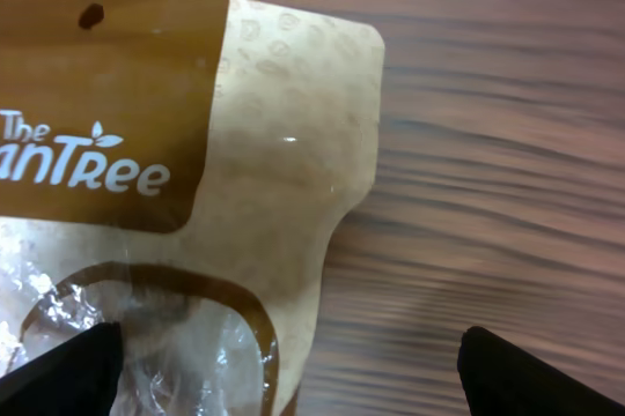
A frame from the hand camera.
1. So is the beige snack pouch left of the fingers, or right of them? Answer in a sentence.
The lateral correction needed for the beige snack pouch is to the left.
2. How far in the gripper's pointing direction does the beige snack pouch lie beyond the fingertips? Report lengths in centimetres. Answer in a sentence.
Looking down the gripper's axis, the fingertips are behind the beige snack pouch by 2.8 centimeters.
